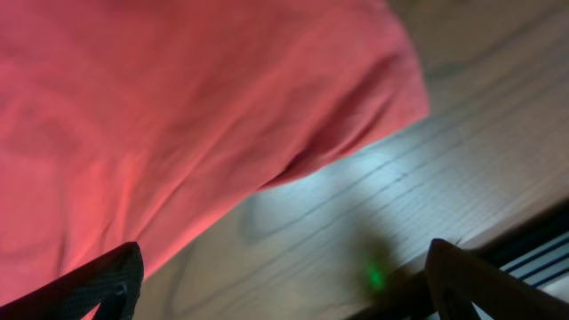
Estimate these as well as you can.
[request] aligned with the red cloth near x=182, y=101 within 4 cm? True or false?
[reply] false
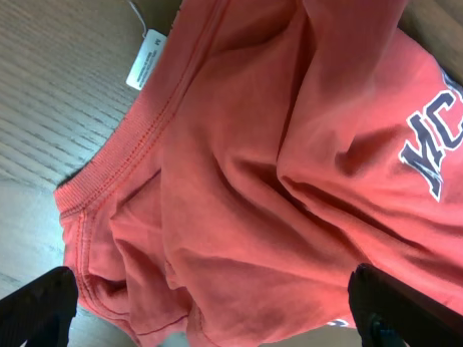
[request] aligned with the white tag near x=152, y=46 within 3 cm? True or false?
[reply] false
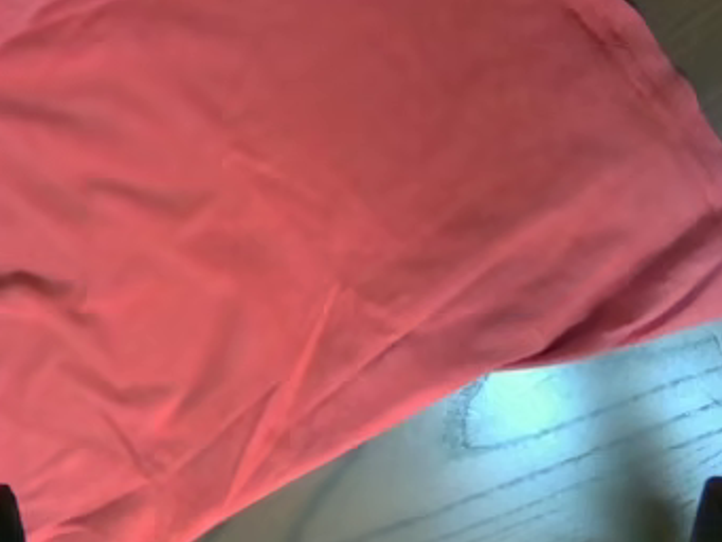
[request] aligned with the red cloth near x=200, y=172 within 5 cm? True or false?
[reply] false
